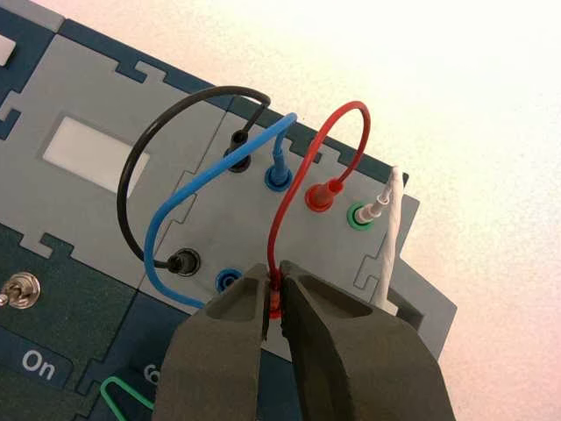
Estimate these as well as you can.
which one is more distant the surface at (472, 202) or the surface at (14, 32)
the surface at (472, 202)
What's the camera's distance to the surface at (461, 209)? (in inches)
11.4 in
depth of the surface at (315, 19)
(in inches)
11.7 in
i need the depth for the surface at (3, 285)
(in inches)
6.5 in
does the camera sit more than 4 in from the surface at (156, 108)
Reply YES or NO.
YES
